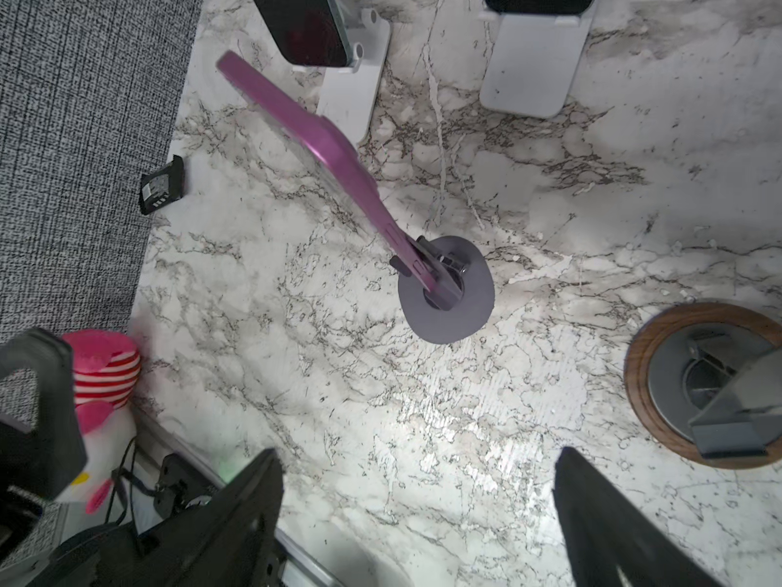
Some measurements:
In this image, how far are the gripper's fingertips from the empty wood-based stand @ (671, 330)?
=> roughly 20.3 centimeters
